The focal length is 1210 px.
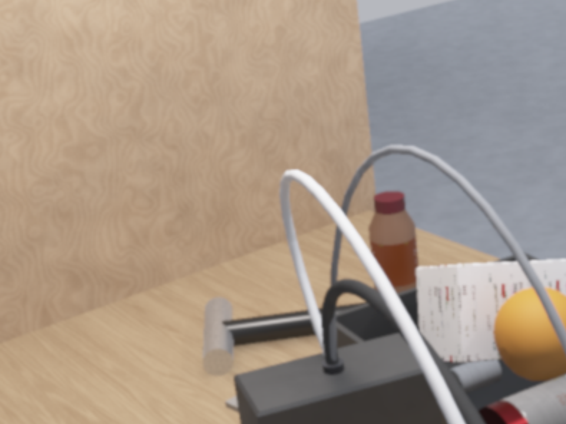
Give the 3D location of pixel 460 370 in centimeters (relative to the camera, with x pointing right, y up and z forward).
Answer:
(14.3, -12.8, 96.5)

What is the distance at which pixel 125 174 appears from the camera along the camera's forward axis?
1.219 metres

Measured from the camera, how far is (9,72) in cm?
112.9

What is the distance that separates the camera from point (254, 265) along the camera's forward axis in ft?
4.235

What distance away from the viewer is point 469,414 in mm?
501

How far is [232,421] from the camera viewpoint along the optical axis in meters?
0.987

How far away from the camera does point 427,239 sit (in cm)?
130.0

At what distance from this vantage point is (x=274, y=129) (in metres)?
1.306

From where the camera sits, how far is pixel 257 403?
0.693 m

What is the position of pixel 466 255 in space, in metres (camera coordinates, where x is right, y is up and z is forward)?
(0.190, -0.045, 1.247)

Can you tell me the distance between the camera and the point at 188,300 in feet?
4.027
